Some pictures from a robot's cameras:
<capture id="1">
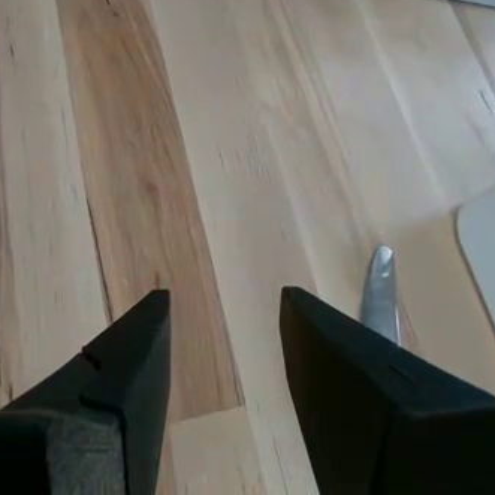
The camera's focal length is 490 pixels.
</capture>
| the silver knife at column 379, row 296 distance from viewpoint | 21.2 cm |
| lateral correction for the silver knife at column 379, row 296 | right |
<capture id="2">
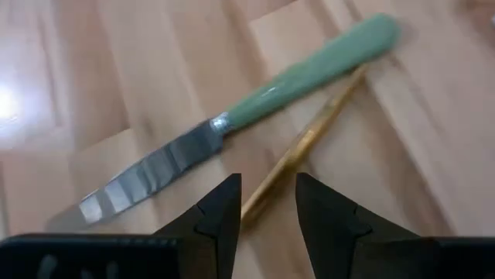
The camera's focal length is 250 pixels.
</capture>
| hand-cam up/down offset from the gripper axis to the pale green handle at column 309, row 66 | up: 4.8 cm |
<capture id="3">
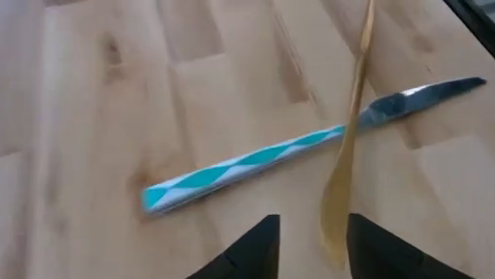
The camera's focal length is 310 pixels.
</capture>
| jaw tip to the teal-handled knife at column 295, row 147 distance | 7.5 cm |
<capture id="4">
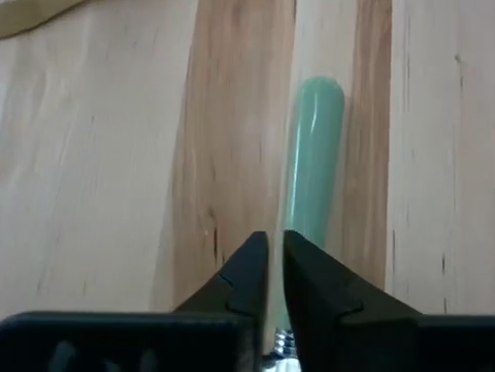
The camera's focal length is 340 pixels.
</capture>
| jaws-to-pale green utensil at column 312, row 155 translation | right: 1.5 cm / up: 2.3 cm / forward: 3.1 cm |
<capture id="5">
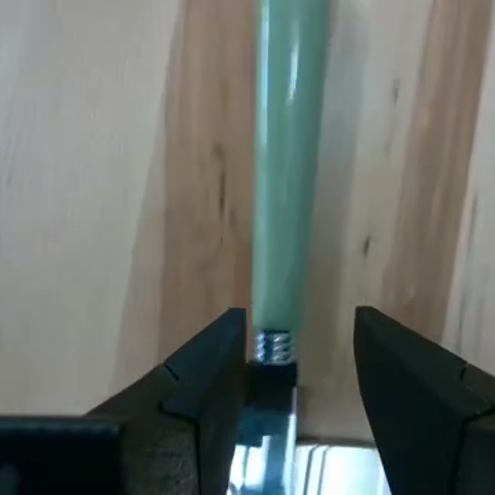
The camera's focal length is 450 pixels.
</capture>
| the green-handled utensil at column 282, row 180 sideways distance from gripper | left: 0.6 cm |
